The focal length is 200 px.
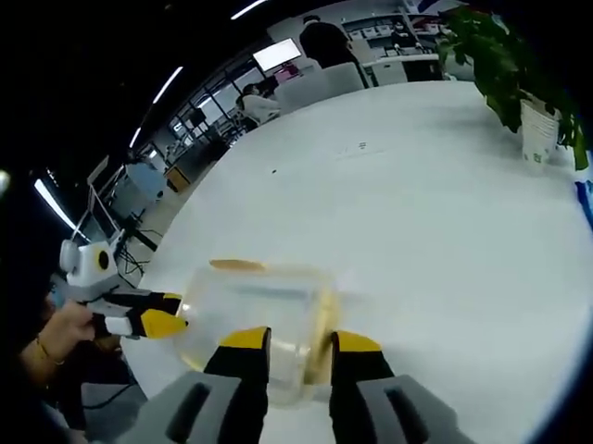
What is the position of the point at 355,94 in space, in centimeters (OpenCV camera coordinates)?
(24.8, -61.8, 64.4)

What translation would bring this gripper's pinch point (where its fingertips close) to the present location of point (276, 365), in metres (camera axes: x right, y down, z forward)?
(-0.032, 0.071, 0.032)

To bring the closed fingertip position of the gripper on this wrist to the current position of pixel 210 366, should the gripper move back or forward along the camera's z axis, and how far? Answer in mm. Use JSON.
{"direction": "back", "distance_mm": 66}

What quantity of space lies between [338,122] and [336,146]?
0.165m

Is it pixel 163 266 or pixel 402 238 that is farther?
pixel 163 266

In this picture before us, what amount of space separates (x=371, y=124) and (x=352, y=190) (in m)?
0.255

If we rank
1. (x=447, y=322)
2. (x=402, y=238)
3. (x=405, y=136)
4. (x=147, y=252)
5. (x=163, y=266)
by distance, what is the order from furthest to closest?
(x=147, y=252), (x=163, y=266), (x=405, y=136), (x=402, y=238), (x=447, y=322)

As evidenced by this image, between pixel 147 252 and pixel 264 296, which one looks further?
pixel 147 252

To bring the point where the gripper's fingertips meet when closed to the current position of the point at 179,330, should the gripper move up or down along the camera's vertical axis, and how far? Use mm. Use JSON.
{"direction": "down", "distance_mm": 36}

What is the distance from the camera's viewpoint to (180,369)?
21.1cm

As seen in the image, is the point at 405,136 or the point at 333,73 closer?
the point at 405,136

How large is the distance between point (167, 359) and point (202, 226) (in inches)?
13.04

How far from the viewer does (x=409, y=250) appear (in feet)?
0.592

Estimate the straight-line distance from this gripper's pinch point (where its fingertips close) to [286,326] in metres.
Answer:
0.075

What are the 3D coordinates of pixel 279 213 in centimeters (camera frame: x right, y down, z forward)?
(-3.1, -4.1, 32.4)

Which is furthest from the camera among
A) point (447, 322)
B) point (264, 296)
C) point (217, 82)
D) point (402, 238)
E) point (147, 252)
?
point (217, 82)

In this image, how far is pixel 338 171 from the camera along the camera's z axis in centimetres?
32.1

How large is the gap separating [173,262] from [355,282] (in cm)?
44.6

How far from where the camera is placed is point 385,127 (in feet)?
1.164

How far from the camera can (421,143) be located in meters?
0.269

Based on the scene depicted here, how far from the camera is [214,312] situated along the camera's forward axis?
0.245 meters

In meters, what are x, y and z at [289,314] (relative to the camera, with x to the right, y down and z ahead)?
(-0.009, 0.083, 0.197)

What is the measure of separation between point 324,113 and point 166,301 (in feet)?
2.373

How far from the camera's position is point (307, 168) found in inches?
14.90

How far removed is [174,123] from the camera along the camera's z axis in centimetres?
390.2

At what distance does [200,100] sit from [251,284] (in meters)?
5.319

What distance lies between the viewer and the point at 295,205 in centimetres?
31.7
